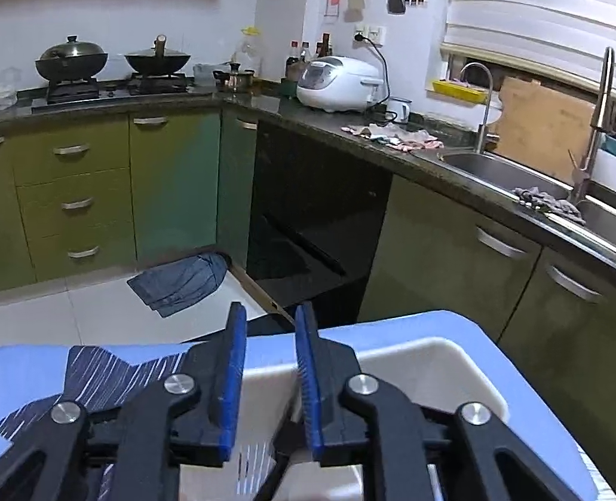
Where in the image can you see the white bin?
(447, 371)

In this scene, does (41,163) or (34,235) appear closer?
(41,163)

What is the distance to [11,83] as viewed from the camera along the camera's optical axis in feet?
3.43

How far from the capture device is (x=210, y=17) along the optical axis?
1.67 m

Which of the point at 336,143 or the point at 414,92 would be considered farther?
the point at 414,92

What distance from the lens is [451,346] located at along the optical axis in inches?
6.87

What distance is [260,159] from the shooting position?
1.29 metres

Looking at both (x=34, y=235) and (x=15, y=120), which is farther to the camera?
(x=34, y=235)

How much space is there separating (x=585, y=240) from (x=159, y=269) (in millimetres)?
1638

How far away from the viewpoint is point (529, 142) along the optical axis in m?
1.00

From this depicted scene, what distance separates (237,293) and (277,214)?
48.9cm

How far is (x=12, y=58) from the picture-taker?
3.643 feet

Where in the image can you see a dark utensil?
(273,461)

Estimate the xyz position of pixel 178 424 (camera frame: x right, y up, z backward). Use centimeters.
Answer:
(-2.6, -3.7, -6.8)

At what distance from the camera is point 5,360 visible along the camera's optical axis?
0.27m

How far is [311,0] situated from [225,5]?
527 millimetres

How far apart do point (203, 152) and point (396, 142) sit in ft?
2.92

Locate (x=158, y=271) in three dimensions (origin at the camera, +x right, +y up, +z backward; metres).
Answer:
(-0.695, -0.103, -1.622)

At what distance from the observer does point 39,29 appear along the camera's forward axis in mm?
1131
